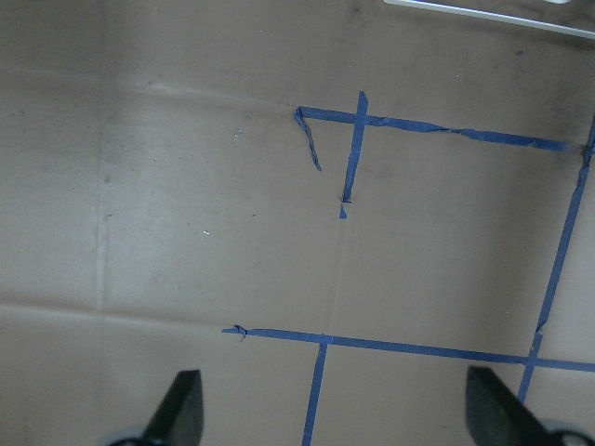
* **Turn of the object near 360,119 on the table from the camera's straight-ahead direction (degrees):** 12 deg
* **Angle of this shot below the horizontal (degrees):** 77 deg
